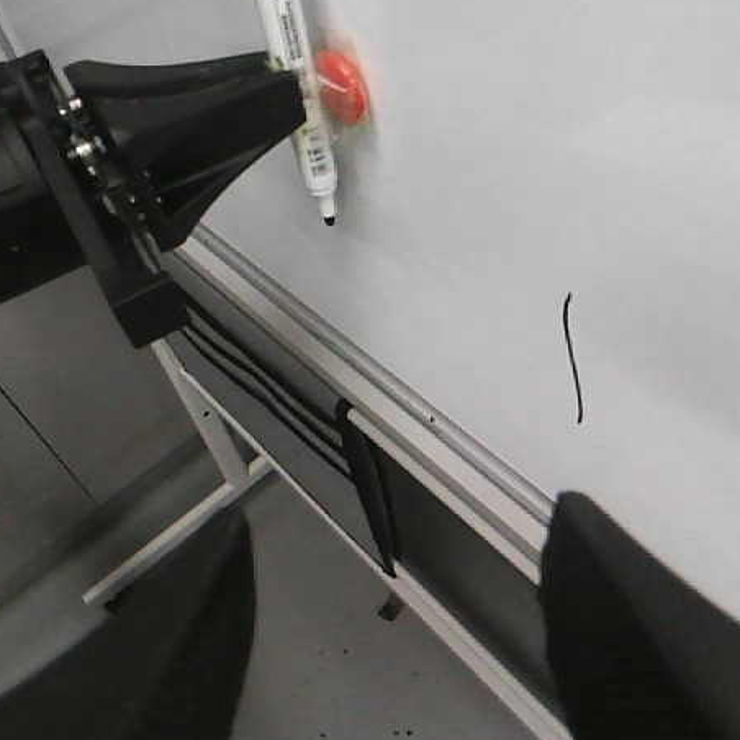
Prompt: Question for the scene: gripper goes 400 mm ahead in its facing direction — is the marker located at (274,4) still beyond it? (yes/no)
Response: No.

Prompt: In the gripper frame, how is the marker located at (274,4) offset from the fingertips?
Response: Left 4.1 cm, up 8.1 cm and forward 19.5 cm.

